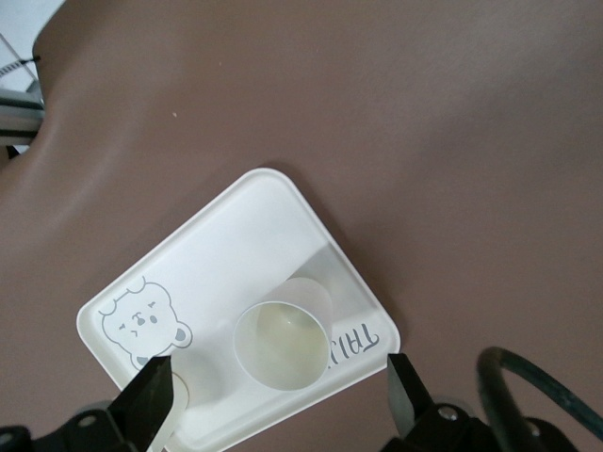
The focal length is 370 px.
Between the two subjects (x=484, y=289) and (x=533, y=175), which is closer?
(x=533, y=175)

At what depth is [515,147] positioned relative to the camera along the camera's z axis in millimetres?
290

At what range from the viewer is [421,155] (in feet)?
1.007

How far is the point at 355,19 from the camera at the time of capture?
29.7 cm

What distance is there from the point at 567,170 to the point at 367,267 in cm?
17.8

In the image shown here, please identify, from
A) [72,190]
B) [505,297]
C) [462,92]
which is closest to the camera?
[462,92]

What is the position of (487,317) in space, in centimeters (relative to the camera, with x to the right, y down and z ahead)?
(16.4, 8.0, 32.3)

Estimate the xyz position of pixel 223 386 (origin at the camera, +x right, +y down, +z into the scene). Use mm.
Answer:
(-87, 174, 397)

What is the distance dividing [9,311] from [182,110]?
34.3cm

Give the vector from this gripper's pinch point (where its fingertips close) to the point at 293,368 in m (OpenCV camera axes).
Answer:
(0.003, 0.056, 0.134)

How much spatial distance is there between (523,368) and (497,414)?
0.198 meters

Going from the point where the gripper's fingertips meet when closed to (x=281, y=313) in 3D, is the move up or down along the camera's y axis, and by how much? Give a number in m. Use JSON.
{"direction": "down", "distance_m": 0.023}

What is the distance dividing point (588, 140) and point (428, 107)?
123 millimetres

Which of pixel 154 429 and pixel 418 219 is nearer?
pixel 154 429

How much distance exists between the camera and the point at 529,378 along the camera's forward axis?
0.263 m

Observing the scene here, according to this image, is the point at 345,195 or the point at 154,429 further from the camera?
the point at 345,195

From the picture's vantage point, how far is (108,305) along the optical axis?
40.7 cm

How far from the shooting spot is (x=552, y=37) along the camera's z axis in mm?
270

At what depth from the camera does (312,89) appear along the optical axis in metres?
0.316

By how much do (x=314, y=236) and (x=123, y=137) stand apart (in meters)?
0.216

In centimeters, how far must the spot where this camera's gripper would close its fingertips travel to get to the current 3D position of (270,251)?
19.1

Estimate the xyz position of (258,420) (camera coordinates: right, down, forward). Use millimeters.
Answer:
(-49, 211, 395)

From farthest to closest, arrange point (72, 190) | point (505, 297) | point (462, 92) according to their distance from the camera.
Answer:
point (72, 190) → point (505, 297) → point (462, 92)

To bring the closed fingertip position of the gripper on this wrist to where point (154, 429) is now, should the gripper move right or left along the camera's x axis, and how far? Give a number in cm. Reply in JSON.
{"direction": "left", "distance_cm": 4.3}

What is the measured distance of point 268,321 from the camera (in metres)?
0.334

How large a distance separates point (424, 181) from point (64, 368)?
0.473 metres

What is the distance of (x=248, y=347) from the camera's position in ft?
0.982
